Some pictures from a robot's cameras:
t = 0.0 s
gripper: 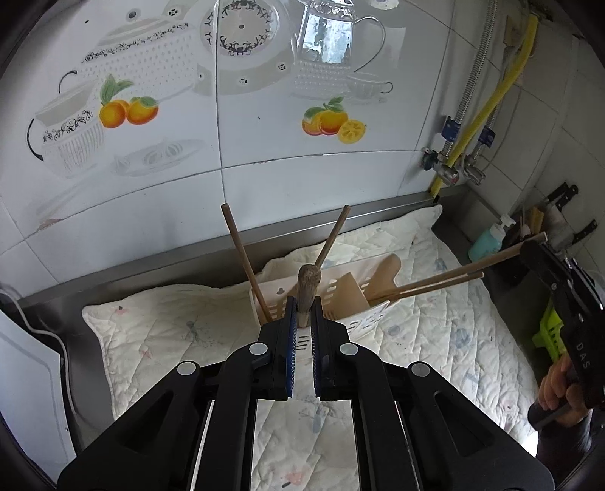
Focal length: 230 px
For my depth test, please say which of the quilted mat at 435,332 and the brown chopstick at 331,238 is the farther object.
The quilted mat is further.
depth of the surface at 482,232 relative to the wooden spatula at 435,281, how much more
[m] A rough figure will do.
The surface at 482,232 is farther by 0.28 m.
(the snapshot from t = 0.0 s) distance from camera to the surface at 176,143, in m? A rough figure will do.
Around 0.20 m.
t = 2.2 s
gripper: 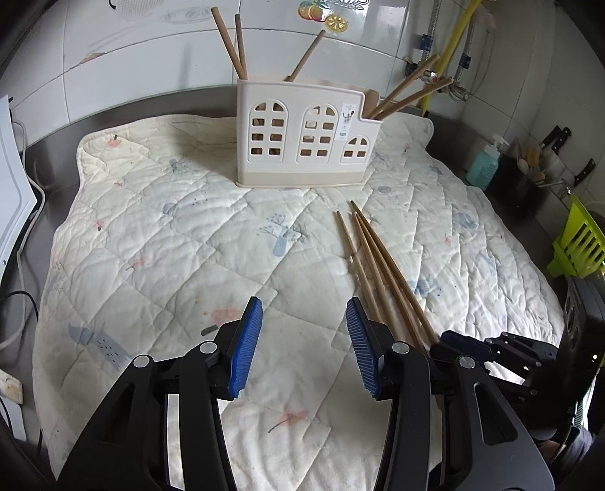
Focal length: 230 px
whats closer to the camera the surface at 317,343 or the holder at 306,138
The surface at 317,343.
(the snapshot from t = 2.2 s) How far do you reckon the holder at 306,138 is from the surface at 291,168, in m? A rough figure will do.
Looks like 0.05 m.
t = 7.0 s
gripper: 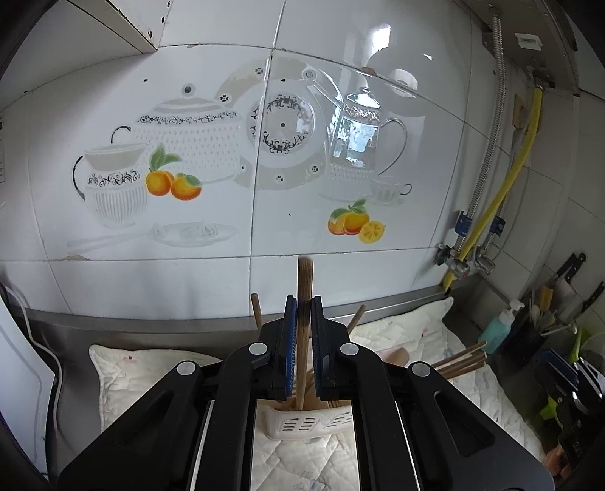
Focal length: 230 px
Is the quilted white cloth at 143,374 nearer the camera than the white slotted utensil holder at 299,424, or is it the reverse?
It looks like the white slotted utensil holder is nearer.
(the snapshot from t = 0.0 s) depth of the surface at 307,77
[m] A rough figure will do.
It's about 0.21 m away.
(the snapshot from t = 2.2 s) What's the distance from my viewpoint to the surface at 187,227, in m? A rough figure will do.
Approximately 0.23 m.
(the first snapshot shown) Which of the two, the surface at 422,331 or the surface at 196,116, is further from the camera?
The surface at 422,331, by depth.
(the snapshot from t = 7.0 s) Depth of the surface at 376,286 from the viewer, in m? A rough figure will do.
The surface at 376,286 sits about 0.41 m away.
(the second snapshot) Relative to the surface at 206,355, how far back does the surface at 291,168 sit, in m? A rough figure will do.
Just about 0.22 m.
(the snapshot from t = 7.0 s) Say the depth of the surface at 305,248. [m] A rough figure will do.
0.32 m from the camera.
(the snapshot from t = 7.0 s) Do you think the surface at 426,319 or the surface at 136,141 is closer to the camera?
The surface at 136,141 is nearer the lens.
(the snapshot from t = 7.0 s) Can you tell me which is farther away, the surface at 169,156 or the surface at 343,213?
The surface at 343,213.
